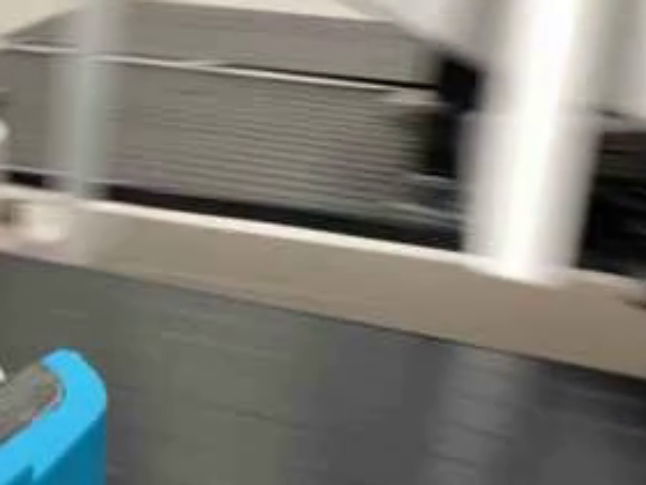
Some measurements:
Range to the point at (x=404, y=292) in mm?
Looks like 332 mm.
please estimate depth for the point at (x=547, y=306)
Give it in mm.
Approximately 324 mm.
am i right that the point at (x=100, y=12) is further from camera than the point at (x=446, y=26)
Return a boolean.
False
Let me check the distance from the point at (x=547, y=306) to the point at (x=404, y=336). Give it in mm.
My estimate is 70 mm.
